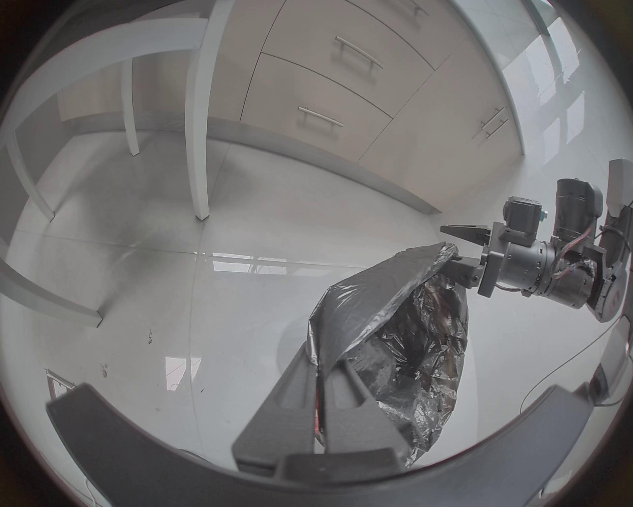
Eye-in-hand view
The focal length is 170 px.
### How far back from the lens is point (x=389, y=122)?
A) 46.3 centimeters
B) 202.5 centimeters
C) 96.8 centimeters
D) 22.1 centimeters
A

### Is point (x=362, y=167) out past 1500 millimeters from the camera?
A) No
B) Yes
A

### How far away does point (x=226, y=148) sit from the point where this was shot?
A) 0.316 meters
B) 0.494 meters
B

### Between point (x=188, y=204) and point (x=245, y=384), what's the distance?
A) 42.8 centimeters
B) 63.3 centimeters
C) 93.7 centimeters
A

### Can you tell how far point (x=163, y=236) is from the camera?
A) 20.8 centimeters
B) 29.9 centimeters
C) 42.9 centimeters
B

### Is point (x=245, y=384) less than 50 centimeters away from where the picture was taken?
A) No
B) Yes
B

